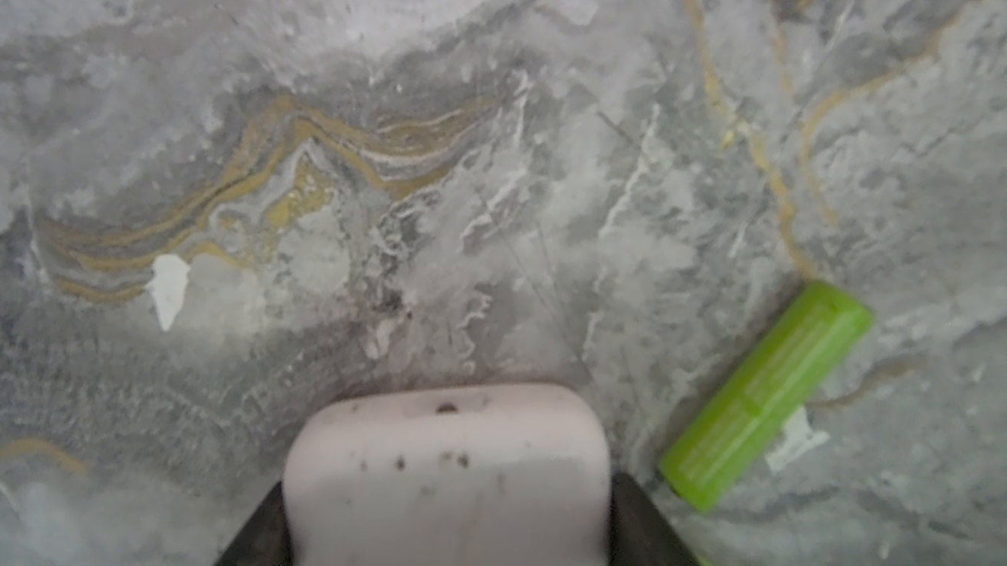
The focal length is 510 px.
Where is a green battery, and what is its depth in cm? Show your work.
Location: (823, 322)
Edges: (679, 494), (848, 294)
Apparent size = √((848 − 679)² + (494 − 294)²) = 262 px
True size ≈ 4.3 cm
Distance from the camera = focal length × true size / apparent size = 510 × 4.3 / 262 = 8.4 cm
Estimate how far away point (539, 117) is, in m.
0.088
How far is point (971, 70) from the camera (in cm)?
8.8
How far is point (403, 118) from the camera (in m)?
0.087
